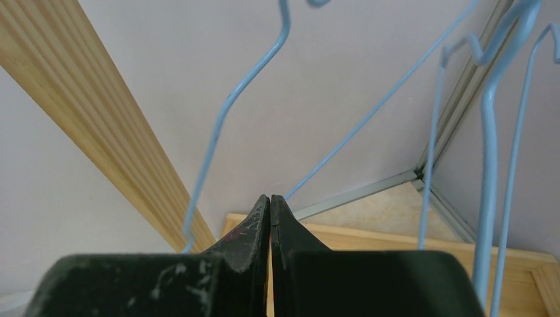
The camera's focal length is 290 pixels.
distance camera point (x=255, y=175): 51.2cm.
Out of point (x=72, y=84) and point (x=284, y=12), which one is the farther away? Point (x=284, y=12).
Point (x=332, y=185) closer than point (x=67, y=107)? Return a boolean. False
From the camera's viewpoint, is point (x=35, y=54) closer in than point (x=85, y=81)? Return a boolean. True
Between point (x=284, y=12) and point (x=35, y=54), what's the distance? 26.5cm.
